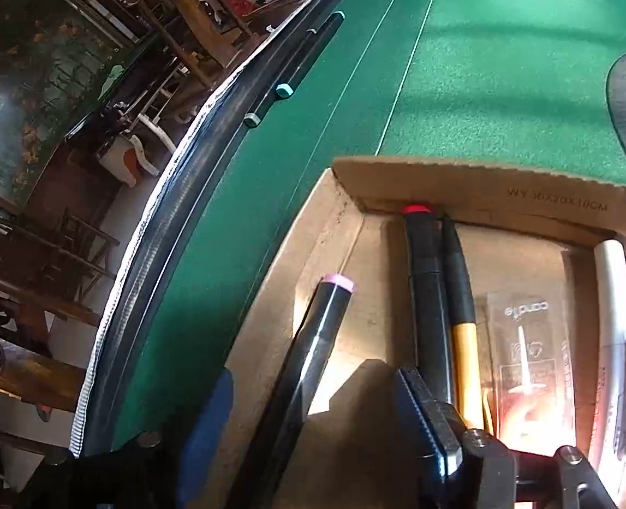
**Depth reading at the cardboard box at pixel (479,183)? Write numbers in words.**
Twelve centimetres.

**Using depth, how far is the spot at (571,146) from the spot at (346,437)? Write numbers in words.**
Nineteen centimetres.

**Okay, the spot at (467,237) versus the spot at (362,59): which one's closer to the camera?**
The spot at (467,237).

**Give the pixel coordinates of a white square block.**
Not in the image.

